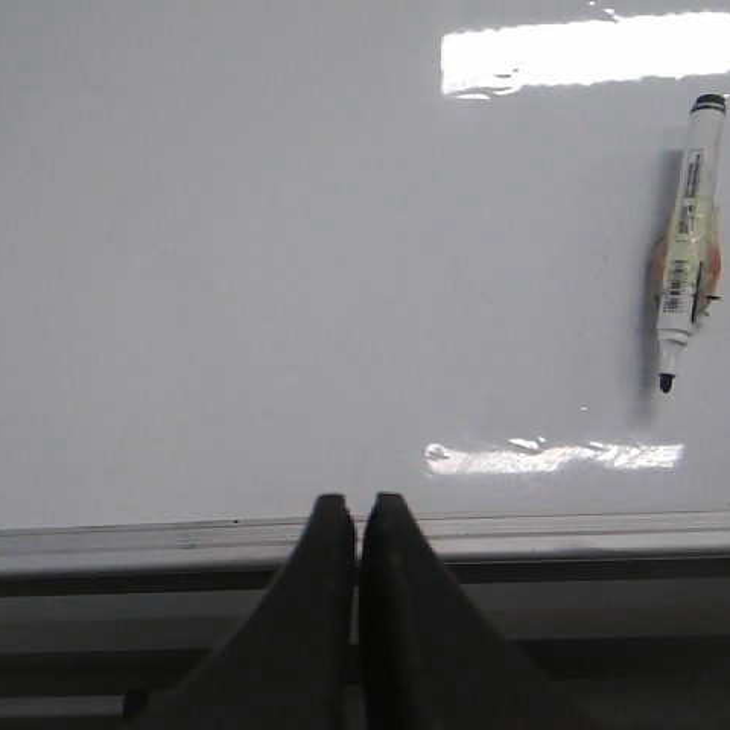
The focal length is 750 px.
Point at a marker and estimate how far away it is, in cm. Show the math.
Pixel: (688, 254)
Edges: (685, 346), (692, 107)
Apparent size = sqrt((692 - 685)^2 + (346 - 107)^2) = 239 px
Physical size: about 11.1 cm
Depth = focal length * physical size / apparent size = 750 * 11.1 / 239 = 34.8 cm
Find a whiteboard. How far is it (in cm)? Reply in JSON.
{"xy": [215, 262], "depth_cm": 35.2}
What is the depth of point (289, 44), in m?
0.38
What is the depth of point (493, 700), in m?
0.07
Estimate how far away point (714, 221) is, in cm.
33.7
